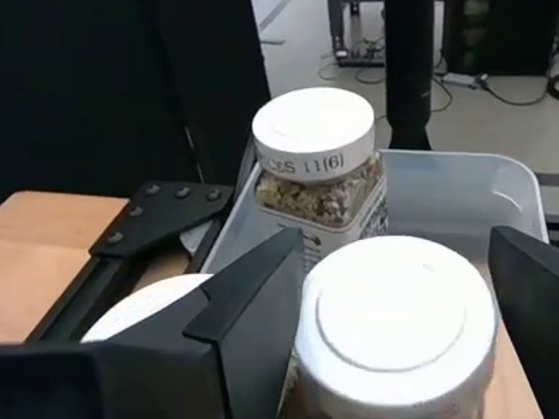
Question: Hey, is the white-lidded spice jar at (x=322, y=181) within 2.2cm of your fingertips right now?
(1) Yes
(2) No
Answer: 2

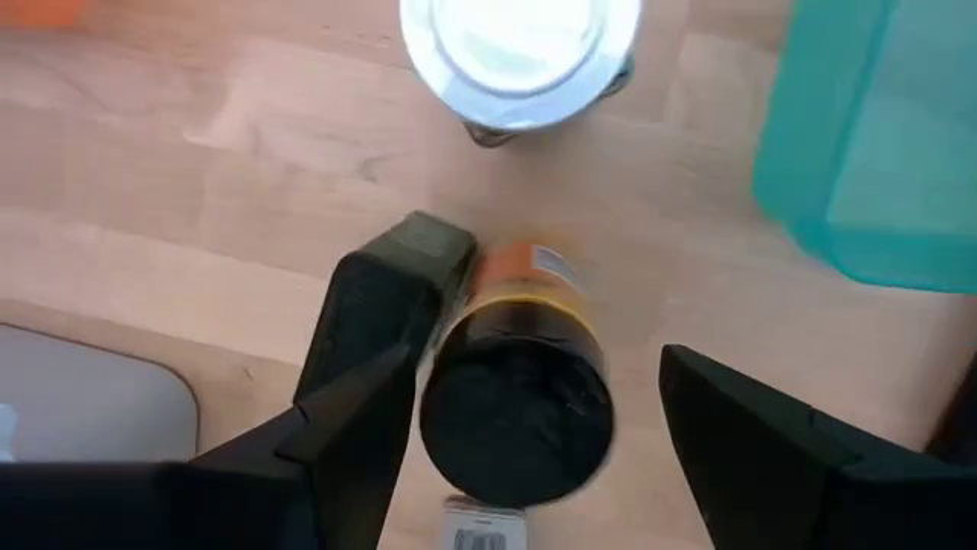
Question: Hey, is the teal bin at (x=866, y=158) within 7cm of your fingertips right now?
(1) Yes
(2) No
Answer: 2

